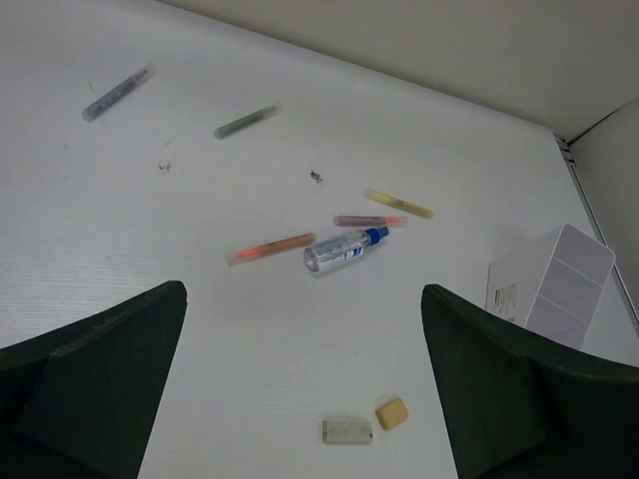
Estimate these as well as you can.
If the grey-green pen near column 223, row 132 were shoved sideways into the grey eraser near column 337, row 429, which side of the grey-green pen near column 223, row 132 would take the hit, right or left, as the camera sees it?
right

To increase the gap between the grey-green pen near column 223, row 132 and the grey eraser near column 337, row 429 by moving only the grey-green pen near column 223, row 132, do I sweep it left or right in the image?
left

